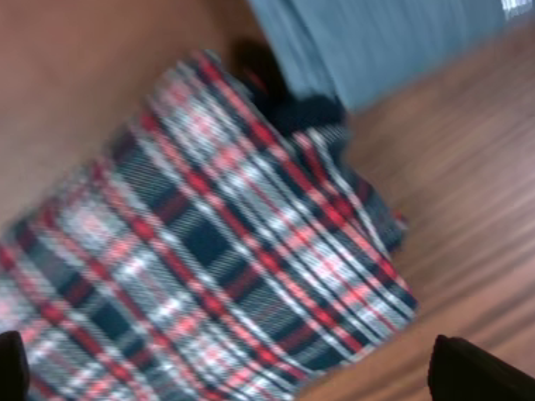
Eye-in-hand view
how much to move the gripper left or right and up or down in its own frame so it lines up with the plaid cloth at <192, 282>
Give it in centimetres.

2.3 centimetres left, 6.1 centimetres down

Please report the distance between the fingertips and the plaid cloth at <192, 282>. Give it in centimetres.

12.8 centimetres

